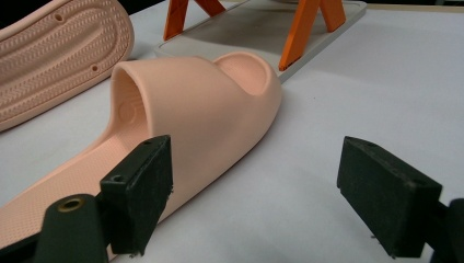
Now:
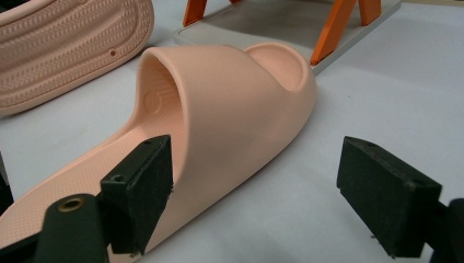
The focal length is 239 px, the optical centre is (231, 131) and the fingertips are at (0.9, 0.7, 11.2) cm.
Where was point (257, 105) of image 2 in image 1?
[220, 110]
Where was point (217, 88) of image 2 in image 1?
[180, 96]
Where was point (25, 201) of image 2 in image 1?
[10, 207]
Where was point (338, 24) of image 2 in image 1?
[303, 31]
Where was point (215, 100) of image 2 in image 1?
[178, 107]
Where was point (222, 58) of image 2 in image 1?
[187, 69]
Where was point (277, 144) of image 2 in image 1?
[243, 144]
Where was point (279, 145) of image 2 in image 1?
[246, 145]
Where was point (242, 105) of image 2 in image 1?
[205, 111]
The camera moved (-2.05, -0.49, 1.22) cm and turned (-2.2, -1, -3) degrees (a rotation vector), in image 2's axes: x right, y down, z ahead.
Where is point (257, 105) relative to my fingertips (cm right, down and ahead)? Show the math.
In image 1: (220, 110)
Lens distortion: small
Corrected for the turn = (220, 110) rotated by (2.2, 1, 3) degrees = (225, 100)
Parallax in x = 225 - 257 = -32 px
Pixels from centre = 225 - 231 = -6 px
Depth = (focal length × move right - pixels from centre × move ahead) / parallax = (239 × (-2.05) - (-6) × 1.22) / (-32) = (-489.95 - (-7.32)) / (-32) = -482.63 / (-32) = 15.1 cm
Right of the camera = (x - centre x) × depth / focal length = (257 - 231) × 15.1 / 239 = 1.6 cm
Down from the camera = (y - centre y) × depth / focal length = (105 - 131) × 15.1 / 239 = -1.6 cm
From the fingertips = (right, down, depth) - fingertips = (1.6, -1.6, 15.1) - (0.9, 0.7, 11.2) = (0.7, -2.3, 3.9) cm
Would closing now pinch that exact spot? no
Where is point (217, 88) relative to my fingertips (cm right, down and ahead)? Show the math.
In image 1: (180, 96)
Lens distortion: small
Corrected for the turn = (180, 96) rotated by (2.2, 1, 3) degrees = (186, 84)
Parallax in x = 186 - 217 = -31 px
Pixels from centre = 186 - 231 = -45 px
Depth = (focal length × move right - pixels from centre × move ahead) / parallax = (239 × (-2.05) - (-45) × 1.22) / (-31) = (-489.95 - (-54.9)) / (-31) = -435.05 / (-31) = 14.0 cm
Right of the camera = (x - centre x) × depth / focal length = (217 - 231) × 14.0 / 239 = -0.8 cm
Down from the camera = (y - centre y) × depth / focal length = (88 - 131) × 14.0 / 239 = -2.5 cm
From the fingertips = (right, down, depth) - fingertips = (-0.8, -2.5, 14.0) - (0.9, 0.7, 11.2) = (-1.7, -3.2, 2.8) cm
Would closing now pinch that exact spot? no
